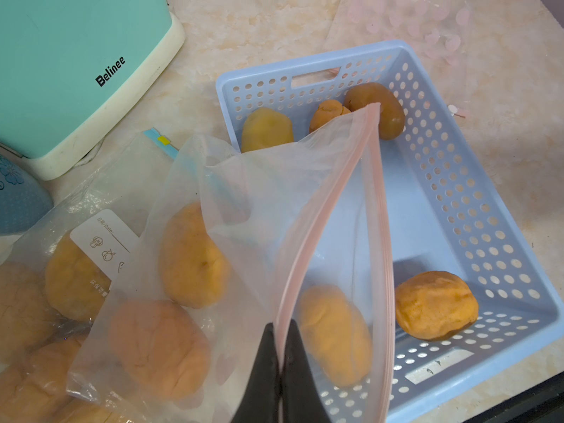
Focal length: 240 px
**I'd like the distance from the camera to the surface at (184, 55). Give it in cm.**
It's about 35.3 cm away.

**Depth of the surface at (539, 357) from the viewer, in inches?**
Roughly 11.7 in from the viewpoint.

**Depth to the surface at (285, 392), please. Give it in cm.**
Approximately 6.7 cm.

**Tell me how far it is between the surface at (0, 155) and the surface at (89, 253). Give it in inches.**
My estimate is 4.6 in.

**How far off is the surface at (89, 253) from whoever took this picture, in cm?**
Estimated at 21.5 cm.

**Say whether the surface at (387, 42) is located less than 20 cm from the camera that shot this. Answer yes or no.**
no

